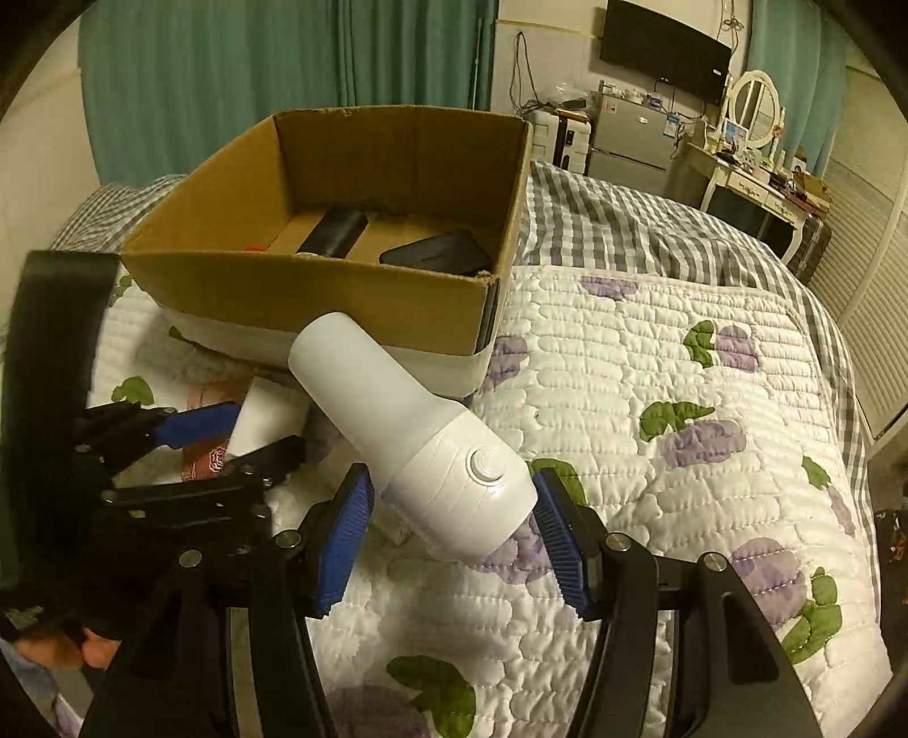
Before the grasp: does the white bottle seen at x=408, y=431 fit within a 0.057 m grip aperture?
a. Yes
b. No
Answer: a.
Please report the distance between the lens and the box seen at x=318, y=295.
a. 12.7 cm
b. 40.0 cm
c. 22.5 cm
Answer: a.
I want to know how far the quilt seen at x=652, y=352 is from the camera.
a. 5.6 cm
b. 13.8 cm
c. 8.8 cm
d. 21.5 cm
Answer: d.
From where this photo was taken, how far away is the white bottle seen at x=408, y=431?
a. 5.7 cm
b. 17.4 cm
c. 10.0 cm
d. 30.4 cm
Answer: c.
